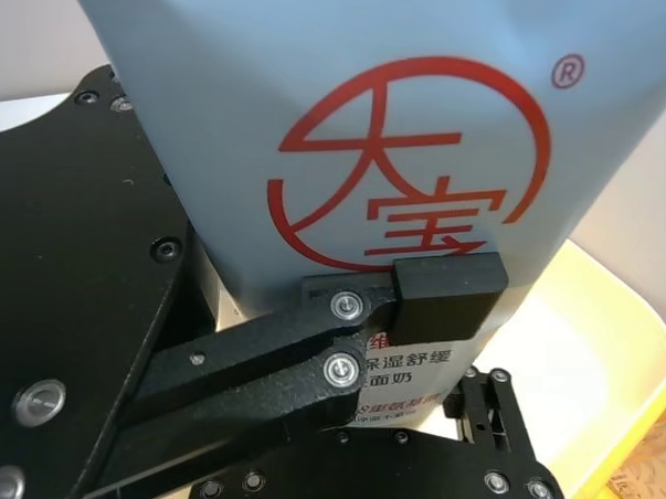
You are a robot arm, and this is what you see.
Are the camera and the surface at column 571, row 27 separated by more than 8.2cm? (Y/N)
N.
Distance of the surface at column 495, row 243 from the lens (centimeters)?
7.3cm.
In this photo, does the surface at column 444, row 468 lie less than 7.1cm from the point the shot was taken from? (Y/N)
N.
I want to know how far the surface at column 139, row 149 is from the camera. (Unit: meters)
0.085m.
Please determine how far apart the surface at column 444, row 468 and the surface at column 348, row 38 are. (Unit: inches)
4.2in.
